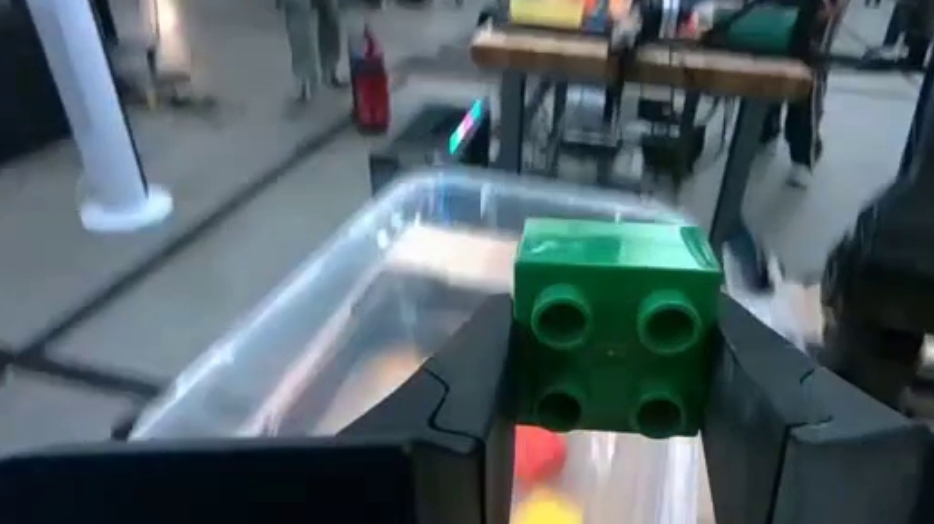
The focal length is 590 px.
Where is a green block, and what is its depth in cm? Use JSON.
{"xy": [617, 281], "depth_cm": 9.0}
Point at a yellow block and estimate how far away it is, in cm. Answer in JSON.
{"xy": [548, 517], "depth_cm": 30.2}
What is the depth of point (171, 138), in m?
2.88
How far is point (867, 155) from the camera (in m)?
3.08
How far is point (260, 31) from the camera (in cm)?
471.6
